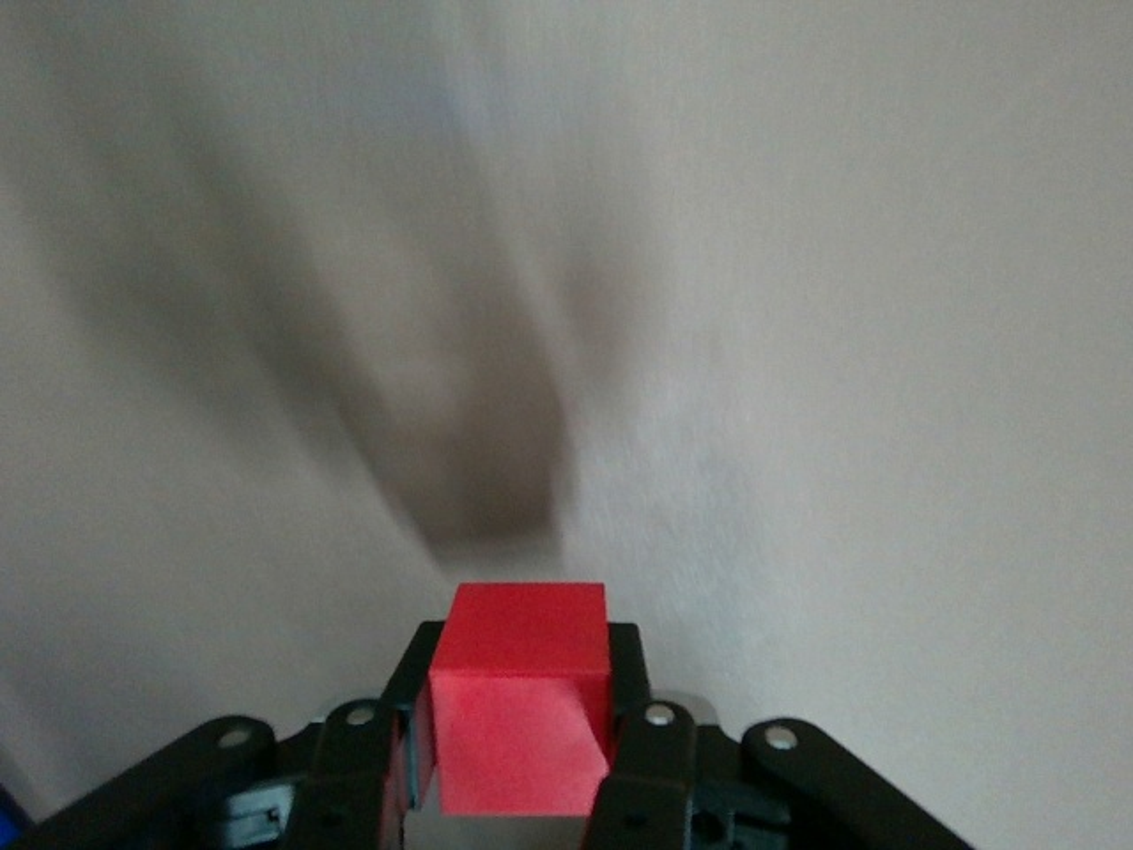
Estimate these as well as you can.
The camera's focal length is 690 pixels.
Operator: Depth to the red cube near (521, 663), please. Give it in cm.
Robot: 12.8 centimeters.
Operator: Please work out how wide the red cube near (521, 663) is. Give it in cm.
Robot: 3.3 centimeters.
